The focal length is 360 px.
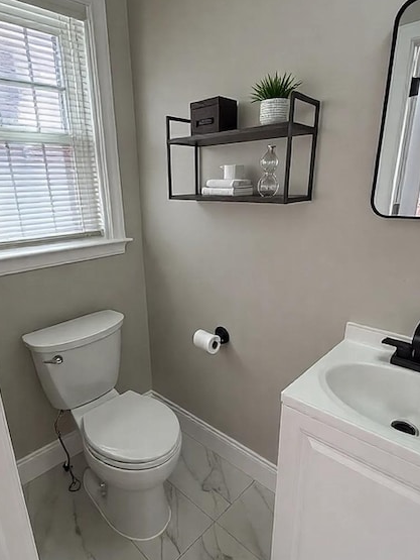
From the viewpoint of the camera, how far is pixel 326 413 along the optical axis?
94 cm

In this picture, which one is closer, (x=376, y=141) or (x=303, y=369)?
(x=376, y=141)

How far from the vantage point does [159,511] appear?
150 cm

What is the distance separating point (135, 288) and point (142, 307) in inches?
5.1

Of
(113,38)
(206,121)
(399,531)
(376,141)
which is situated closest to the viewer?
(399,531)

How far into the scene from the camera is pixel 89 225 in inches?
72.8

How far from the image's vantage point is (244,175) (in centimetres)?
149

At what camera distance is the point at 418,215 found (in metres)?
1.16

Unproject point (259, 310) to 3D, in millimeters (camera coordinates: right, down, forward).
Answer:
(210, 137, 1605)

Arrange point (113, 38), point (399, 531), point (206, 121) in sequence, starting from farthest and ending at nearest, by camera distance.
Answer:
point (113, 38), point (206, 121), point (399, 531)

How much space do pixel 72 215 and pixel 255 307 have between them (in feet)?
3.26

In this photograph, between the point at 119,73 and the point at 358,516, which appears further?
the point at 119,73

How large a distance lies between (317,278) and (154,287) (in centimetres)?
97

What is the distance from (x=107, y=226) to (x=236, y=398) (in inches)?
43.4

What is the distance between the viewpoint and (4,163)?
5.01 ft

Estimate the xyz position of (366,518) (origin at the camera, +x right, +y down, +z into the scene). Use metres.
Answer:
(0.40, 0.61, 0.93)

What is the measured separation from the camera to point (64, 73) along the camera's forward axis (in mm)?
1647

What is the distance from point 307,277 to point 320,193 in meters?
0.31

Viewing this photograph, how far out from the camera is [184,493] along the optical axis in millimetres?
1702

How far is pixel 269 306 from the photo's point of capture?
5.15 ft

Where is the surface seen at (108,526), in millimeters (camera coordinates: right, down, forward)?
(-451, 1086, 1528)

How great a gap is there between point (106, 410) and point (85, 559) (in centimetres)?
57

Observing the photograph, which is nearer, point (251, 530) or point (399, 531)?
point (399, 531)
